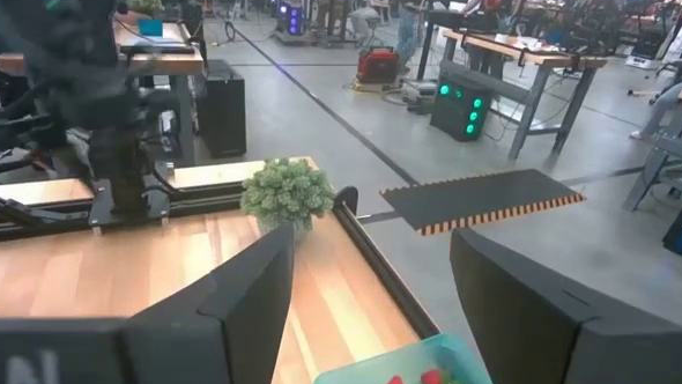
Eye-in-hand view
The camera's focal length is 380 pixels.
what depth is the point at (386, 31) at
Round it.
about 5.27 m

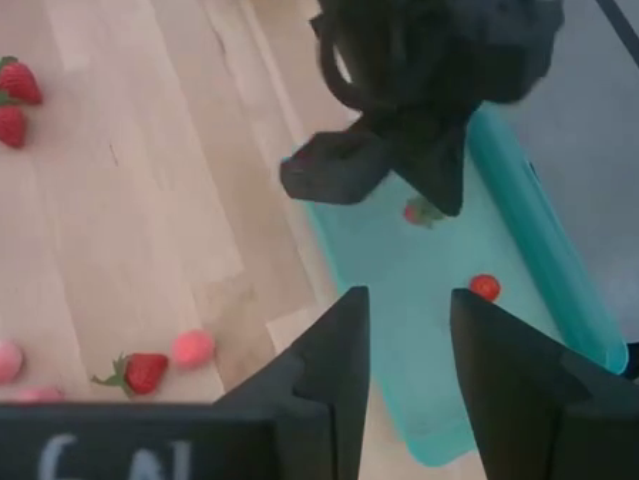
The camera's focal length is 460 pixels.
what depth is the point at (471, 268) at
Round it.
about 0.41 m

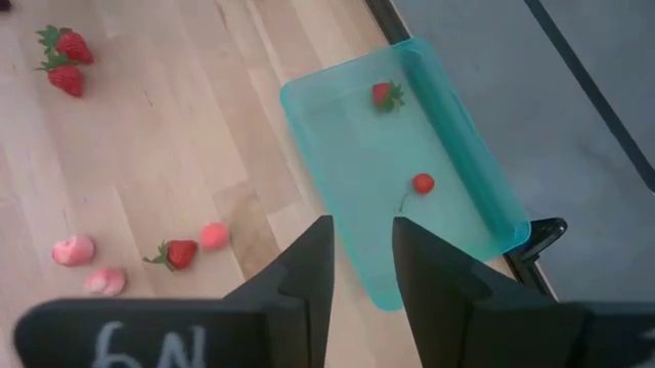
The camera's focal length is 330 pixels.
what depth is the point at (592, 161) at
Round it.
about 1.44 m

